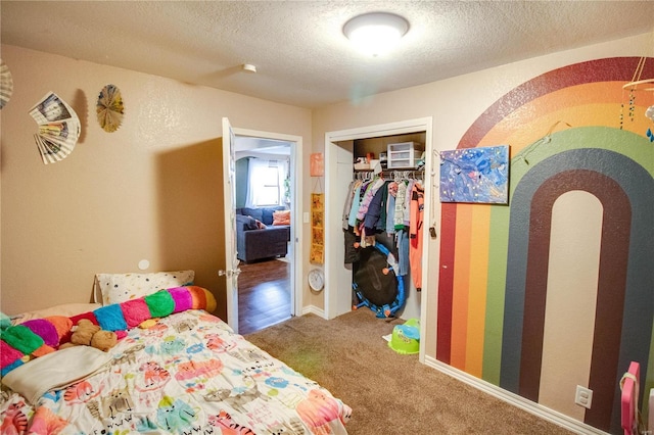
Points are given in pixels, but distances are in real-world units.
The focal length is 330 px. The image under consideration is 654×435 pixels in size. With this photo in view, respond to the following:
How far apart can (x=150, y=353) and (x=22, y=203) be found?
4.06 ft

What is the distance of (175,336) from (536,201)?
2.43 m

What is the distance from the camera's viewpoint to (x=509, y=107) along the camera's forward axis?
2.17m

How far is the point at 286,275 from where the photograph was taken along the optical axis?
5.38 metres

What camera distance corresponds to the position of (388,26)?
1.60 meters

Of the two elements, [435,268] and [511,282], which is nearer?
[511,282]

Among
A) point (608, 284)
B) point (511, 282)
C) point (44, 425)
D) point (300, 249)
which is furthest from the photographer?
point (300, 249)

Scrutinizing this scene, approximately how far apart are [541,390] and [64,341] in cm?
296

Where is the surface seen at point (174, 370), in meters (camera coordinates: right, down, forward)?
(-0.78, 0.78, 1.68)

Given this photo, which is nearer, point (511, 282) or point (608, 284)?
point (608, 284)

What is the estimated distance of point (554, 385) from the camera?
81.8 inches

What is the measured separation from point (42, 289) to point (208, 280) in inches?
44.4

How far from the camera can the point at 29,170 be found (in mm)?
2029

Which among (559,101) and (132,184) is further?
(132,184)

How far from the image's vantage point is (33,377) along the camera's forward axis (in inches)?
59.8

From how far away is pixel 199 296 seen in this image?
2516 mm

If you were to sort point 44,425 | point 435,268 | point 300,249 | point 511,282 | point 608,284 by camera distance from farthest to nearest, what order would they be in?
1. point 300,249
2. point 435,268
3. point 511,282
4. point 608,284
5. point 44,425

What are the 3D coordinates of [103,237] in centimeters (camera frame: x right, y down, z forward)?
(-160, 14, 235)

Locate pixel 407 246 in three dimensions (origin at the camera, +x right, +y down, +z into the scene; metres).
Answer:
(0.82, 0.30, 3.35)

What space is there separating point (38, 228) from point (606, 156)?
3.43 metres

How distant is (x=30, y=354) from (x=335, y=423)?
1620 millimetres

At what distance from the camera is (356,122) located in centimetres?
316

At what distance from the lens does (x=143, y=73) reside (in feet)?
7.98
